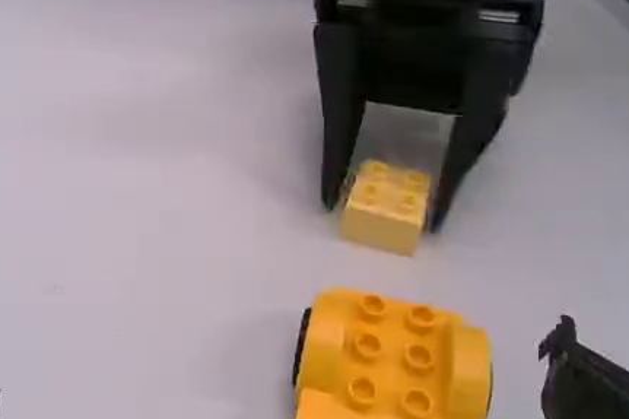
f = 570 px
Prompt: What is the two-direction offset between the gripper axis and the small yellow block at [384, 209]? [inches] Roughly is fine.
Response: right by 2 inches and down by 2 inches

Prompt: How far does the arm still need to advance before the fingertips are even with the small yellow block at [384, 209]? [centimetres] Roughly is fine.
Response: 13 centimetres

